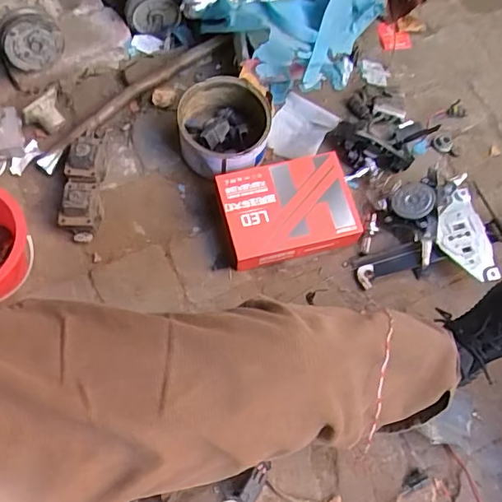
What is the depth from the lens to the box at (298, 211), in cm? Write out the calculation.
Edge pixels: (225, 223), (352, 194)
Physical size across the view ≈ 21.3 cm
Apparent size = √((352 − 225)² + (223 − 194)²) = 130 px
Focal length ≈ 530 px
Depth = focal length × physical size / apparent size = 530 × 21.3 / 130 = 86.8 cm
